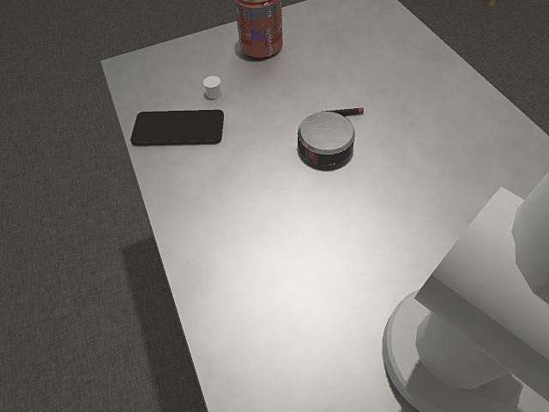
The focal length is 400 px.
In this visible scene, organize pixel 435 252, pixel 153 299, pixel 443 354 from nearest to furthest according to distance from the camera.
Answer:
pixel 443 354 → pixel 435 252 → pixel 153 299

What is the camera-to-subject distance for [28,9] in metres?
2.208

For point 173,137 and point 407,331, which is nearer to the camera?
point 407,331

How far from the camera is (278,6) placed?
26.62 inches

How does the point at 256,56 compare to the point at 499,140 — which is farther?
the point at 256,56

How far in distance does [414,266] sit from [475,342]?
8.96 inches

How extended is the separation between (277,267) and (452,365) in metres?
0.230

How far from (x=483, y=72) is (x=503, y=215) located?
1.794 m

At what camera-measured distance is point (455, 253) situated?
263mm

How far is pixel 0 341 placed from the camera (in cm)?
121.7

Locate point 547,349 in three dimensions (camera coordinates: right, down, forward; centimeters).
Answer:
(16.4, 8.6, 24.0)

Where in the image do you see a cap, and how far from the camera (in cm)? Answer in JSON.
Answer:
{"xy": [213, 87], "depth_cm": 67.0}

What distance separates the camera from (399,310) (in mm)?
443

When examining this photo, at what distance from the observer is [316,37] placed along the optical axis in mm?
771

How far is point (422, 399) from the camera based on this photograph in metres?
0.395

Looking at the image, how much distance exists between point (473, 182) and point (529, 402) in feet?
0.936

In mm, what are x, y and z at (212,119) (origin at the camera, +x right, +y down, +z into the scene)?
(-101, -140, 652)

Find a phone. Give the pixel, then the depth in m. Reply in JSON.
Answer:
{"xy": [177, 127], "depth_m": 0.646}

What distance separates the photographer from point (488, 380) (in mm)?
358

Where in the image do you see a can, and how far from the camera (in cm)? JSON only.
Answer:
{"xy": [326, 138], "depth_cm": 58.4}
